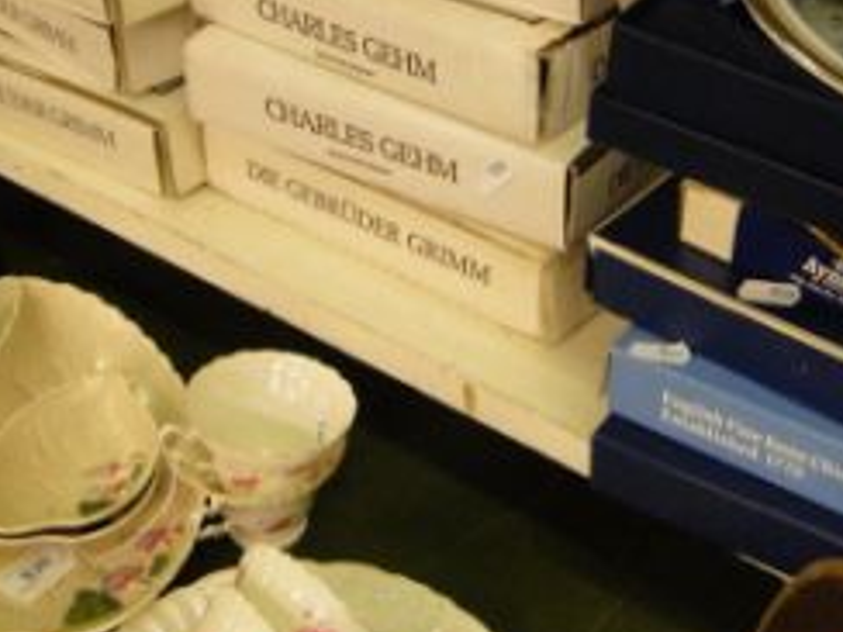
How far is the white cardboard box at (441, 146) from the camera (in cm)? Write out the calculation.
Edge pixels: (185, 57), (649, 182)
True span ≈ 23.5 cm
Span in the image = √((649 − 185)² + (182 − 57)²) = 481 px
Focal length ≈ 1530 px
Distance = focal length × true span ÷ span in the image = 1530 × 23.5 ÷ 481 = 74.8 cm
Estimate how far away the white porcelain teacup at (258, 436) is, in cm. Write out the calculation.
Edge pixels: (280, 349), (280, 548)
True span ≈ 10.4 cm
Span in the image = 548 − 349 = 199 px
Distance = focal length × true span ÷ span in the image = 1530 × 10.4 ÷ 199 = 80.0 cm
